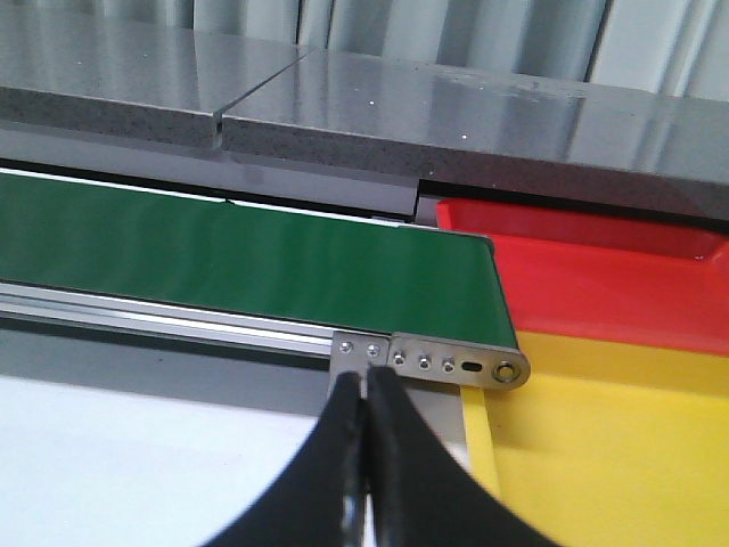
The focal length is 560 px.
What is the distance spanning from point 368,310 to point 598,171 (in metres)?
0.37

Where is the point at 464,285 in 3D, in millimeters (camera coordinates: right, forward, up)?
(71, 382, -17)

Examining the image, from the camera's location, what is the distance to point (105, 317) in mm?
330

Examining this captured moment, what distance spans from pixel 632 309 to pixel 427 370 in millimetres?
290

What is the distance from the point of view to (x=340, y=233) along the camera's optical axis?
43.5 cm

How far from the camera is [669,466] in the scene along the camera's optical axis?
1.138 feet

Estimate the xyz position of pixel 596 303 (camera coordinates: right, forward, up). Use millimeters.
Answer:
(218, 522, -40)

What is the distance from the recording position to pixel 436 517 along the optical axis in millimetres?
65

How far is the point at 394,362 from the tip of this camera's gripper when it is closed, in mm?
211

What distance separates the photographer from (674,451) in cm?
35.9

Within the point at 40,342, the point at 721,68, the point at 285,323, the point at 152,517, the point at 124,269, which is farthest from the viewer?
the point at 721,68

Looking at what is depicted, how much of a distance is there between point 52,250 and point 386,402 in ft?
1.11

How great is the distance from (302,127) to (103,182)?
248 mm

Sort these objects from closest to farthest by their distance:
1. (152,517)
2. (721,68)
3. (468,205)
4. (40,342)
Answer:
(152,517) < (40,342) < (468,205) < (721,68)

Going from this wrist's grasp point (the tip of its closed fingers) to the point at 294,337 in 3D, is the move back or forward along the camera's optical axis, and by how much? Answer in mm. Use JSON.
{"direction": "forward", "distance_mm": 211}

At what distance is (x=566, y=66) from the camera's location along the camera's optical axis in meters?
1.20

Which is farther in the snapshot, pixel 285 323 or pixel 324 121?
pixel 324 121

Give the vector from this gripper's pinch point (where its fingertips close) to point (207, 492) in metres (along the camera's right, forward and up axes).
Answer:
(-0.084, 0.183, -0.091)

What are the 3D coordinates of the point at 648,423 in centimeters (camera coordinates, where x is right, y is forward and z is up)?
(19.3, 38.0, -10.9)

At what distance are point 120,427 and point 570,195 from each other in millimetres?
486

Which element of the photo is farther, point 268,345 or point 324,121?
point 324,121

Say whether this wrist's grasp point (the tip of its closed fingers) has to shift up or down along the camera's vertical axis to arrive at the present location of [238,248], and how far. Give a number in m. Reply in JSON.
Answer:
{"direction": "up", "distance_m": 0.040}

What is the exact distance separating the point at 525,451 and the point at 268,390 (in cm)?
16.8

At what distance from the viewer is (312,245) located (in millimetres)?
411

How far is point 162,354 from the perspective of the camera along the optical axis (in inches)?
15.49

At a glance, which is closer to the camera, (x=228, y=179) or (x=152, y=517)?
(x=152, y=517)

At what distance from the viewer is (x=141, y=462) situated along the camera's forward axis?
312 mm
